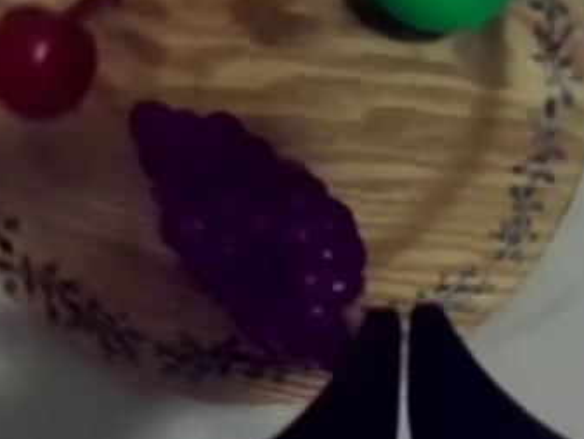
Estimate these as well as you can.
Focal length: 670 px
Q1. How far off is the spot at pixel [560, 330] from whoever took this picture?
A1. 32.1 centimetres

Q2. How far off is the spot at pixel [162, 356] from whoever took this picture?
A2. 30.0 centimetres

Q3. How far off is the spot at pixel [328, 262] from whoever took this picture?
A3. 26.2 centimetres

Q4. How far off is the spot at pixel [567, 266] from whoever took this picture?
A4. 31.8 centimetres

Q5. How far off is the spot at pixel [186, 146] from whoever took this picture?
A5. 26.3 centimetres

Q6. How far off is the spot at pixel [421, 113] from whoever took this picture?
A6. 30.4 centimetres

